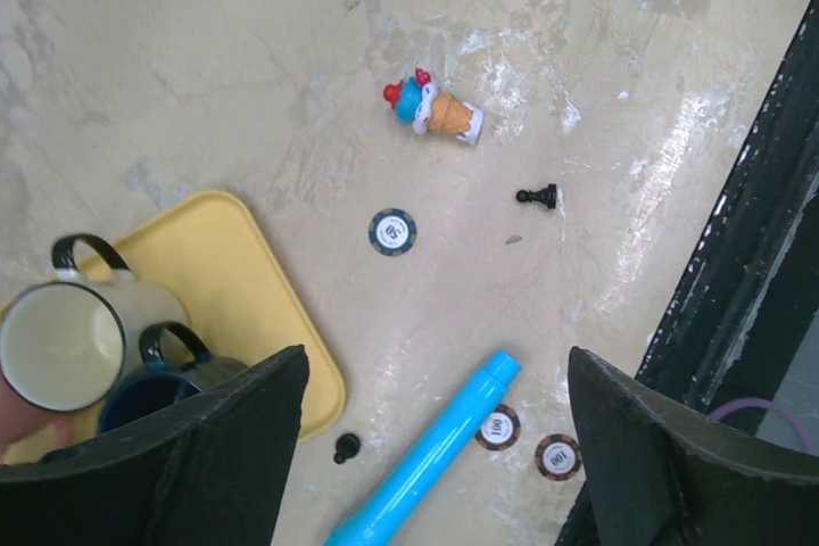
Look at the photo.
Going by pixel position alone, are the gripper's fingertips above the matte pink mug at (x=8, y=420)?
Yes.
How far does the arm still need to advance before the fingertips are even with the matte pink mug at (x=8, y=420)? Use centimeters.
Looks like 6.4 cm.
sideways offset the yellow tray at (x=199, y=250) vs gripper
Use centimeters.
21.3 cm to the left, approximately.
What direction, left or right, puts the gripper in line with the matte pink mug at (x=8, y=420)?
Looks like left.
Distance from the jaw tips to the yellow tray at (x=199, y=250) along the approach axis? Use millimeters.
208 mm in the pointing direction.
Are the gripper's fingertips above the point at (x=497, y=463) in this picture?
Yes.
